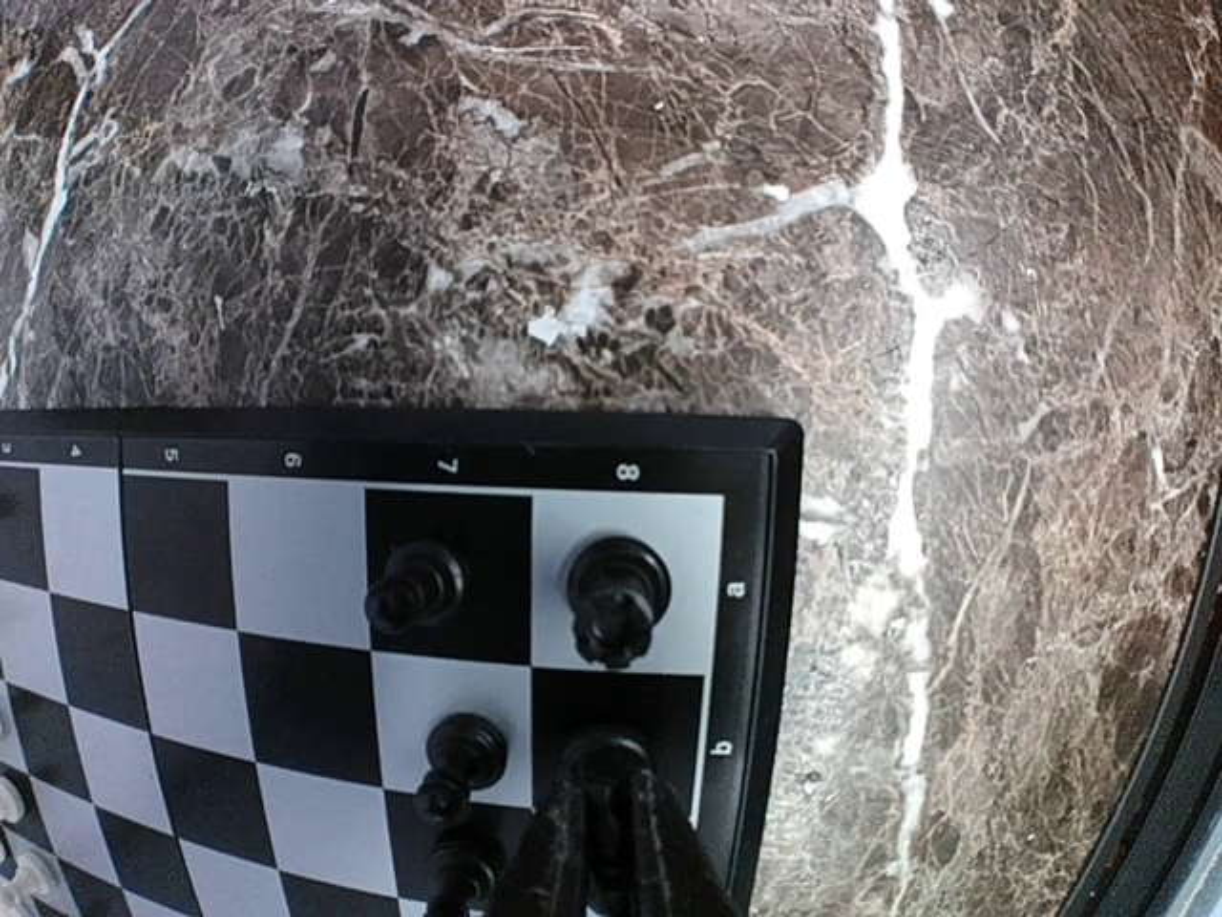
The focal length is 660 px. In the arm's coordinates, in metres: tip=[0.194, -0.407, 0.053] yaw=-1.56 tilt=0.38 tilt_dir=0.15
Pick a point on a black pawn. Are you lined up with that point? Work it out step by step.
Black pawn: at (468, 749)
Where the gripper would land: (610, 808)
Gap right in the picture ~ -0.027 m
Gap up in the picture ~ 0.000 m
Picture right, in the arm's axes = (cos(yaw), sin(yaw)) = (cos(-1.56), sin(-1.56)) = (0.011, -1.000)
Picture up, in the arm's axes = (-sin(yaw), cos(yaw)) = (1.000, 0.011)
Move = gap right * picture right + gap up * picture up = -0.027 * (0.011, -1.000) + 0.000 * (1.000, 0.011) = (0.000, 0.027) m
Target = tip + move = (0.194, -0.407) + (0.000, 0.027) = (0.194, -0.380) m
Length of the move = sqrt(0.000**2 + 0.027**2) = 0.027 m
Lined up (within 0.02 m)? 0.027 >= 0.02, so no
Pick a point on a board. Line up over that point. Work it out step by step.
Board: at (214, 726)
Where the gripper would land: (610, 808)
Gap right in the picture ~ -0.090 m
Gap up in the picture ~ -0.006 m, ignoring height (the point only appears above the landing spot because of the viewpoint)
Picture right, in the arm's axes = (cos(yaw), sin(yaw)) = (cos(-1.56), sin(-1.56)) = (0.011, -1.000)
Picture up, in the arm's axes = (-sin(yaw), cos(yaw)) = (1.000, 0.011)
Move = gap right * picture right + gap up * picture up = -0.090 * (0.011, -1.000) + (-0.006) * (1.000, 0.011) = (-0.007, 0.090) m
Target = tip + move = (0.194, -0.407) + (-0.007, 0.090) = (0.187, -0.317) m
Length of the move = sqrt((-0.007)**2 + 0.090**2) = 0.090 m
Lined up before moving (within 0.02 m)? 0.090 >= 0.02, so no
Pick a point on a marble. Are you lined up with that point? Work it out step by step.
Marble: at (913, 228)
Where the gripper would land: (610, 808)
Gap right in the picture ~ 0.063 m
Gap up in the picture ~ 0.099 m
Picture right, in the arm's axes = (cos(yaw), sin(yaw)) = (cos(-1.56), sin(-1.56)) = (0.011, -1.000)
Picture up, in the arm's axes = (-sin(yaw), cos(yaw)) = (1.000, 0.011)
Move = gap right * picture right + gap up * picture up = 0.063 * (0.011, -1.000) + 0.099 * (1.000, 0.011) = (0.100, -0.062) m
Target = tip + move = (0.194, -0.407) + (0.100, -0.062) = (0.294, -0.469) m
Length of the move = sqrt(0.100**2 + (-0.062)**2) = 0.118 m
Lined up (within 0.02 m)? 0.118 >= 0.02, so no
